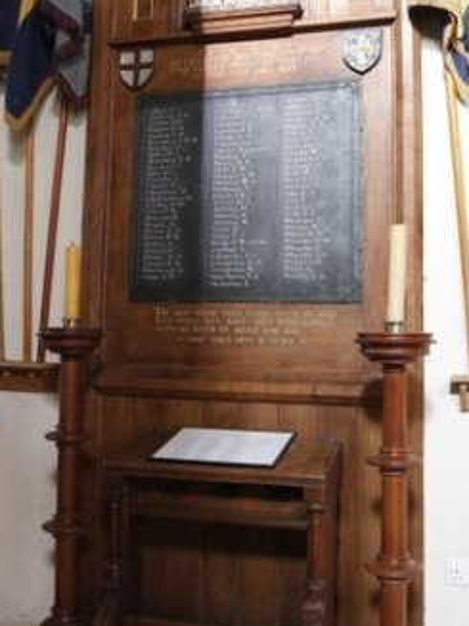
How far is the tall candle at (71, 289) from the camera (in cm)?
230.9
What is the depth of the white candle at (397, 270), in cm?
195.9
